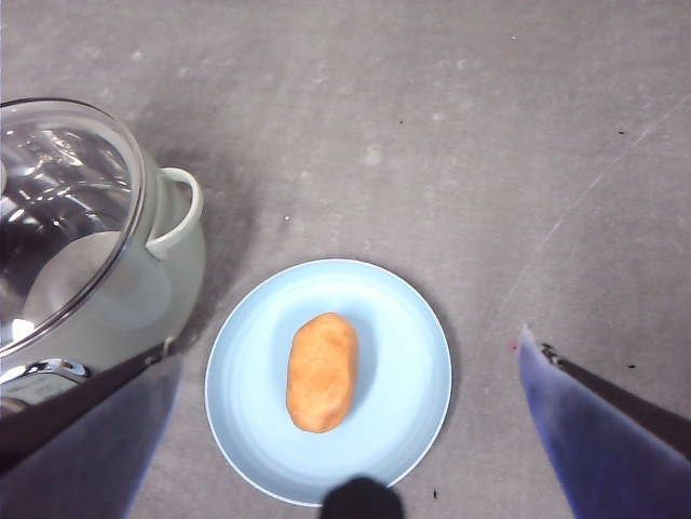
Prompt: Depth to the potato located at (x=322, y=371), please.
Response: Approximately 36 cm.

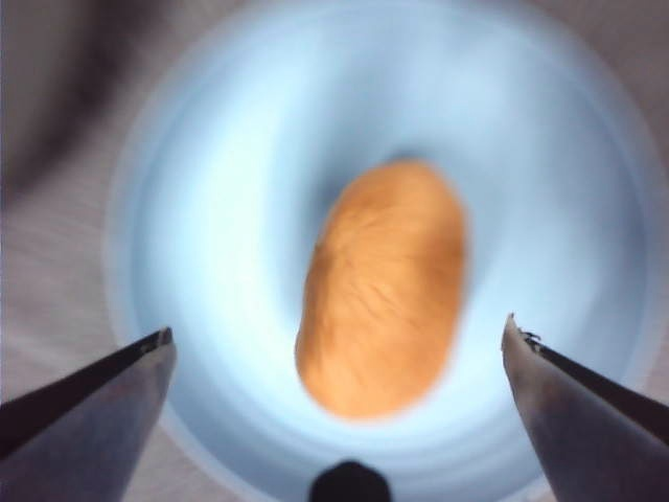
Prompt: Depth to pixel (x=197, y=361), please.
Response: Approximately 20 cm.

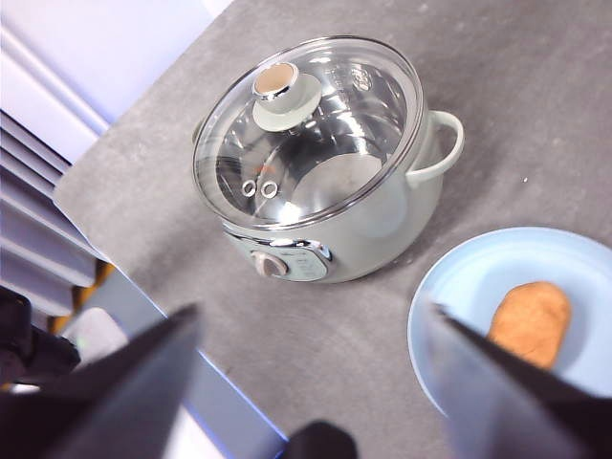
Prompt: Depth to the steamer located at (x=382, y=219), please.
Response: Approximately 39 cm.

